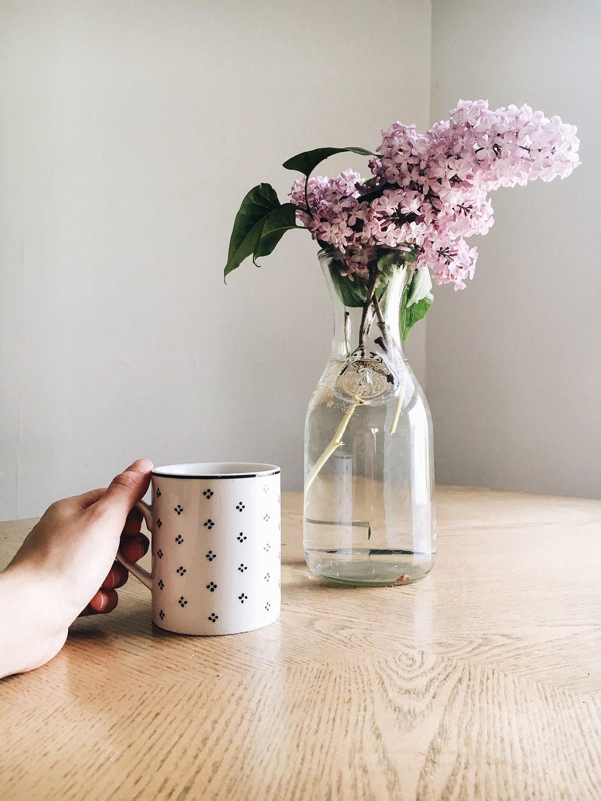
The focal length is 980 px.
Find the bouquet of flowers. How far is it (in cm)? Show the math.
Location: (409, 201)
Edges: (225, 271), (575, 139)
Size in the image = √((575 - 225)² + (271 - 139)²) = 374 px
Physical size ≈ 27.4 cm
Depth = focal length · physical size / size in the image = 980 · 27.4 / 374 = 71.8 cm
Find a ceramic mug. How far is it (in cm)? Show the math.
Location: (213, 547)
Edges: (208, 634), (218, 462)
Size in the image = √((218 - 208)² + (634 - 462)²) = 172 px
Physical size ≈ 11.2 cm
Depth = focal length · physical size / size in the image = 980 · 11.2 / 172 = 63.8 cm
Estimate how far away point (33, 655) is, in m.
0.586
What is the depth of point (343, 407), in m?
0.742
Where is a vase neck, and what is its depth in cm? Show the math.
Location: (366, 315)
Edges: (338, 261), (375, 353)
Size in the image = √((375 - 338)² + (353 - 261)²) = 99 px
Physical size ≈ 7.6 cm
Depth = focal length · physical size / size in the image = 980 · 7.6 / 99 = 75.2 cm
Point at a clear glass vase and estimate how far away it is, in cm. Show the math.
Location: (368, 440)
Edges: (370, 265), (370, 585)
Size in the image = 585 - 265 = 320 px
Physical size ≈ 24.3 cm
Depth = focal length · physical size / size in the image = 980 · 24.3 / 320 = 74.4 cm
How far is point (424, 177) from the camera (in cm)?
70.0
